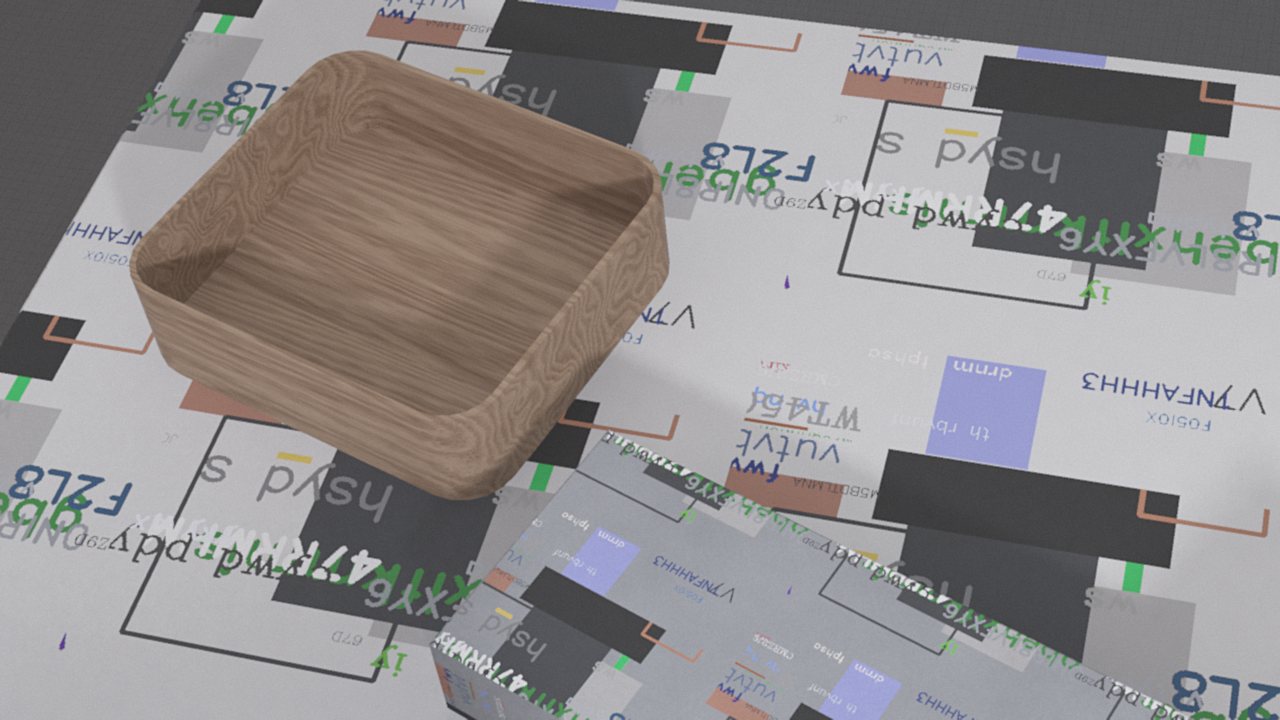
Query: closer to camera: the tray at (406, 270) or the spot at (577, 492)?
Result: spot at (577, 492)
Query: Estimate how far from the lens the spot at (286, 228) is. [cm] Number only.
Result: 69.5
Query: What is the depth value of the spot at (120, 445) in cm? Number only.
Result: 64.7
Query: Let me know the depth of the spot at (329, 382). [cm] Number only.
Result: 61.1
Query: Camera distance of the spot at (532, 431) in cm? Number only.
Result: 62.7
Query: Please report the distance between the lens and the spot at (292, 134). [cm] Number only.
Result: 69.5
